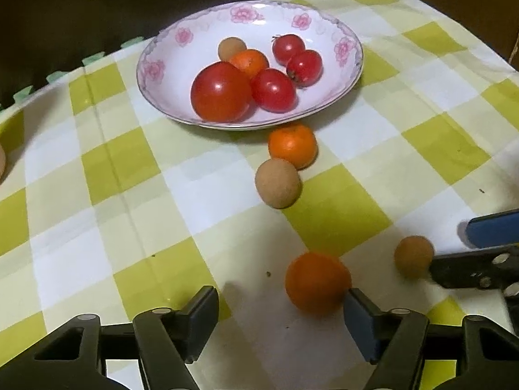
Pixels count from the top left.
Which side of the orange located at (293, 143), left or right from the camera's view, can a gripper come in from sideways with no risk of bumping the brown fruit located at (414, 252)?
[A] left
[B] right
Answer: A
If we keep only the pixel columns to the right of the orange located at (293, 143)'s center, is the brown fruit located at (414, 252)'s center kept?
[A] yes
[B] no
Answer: A
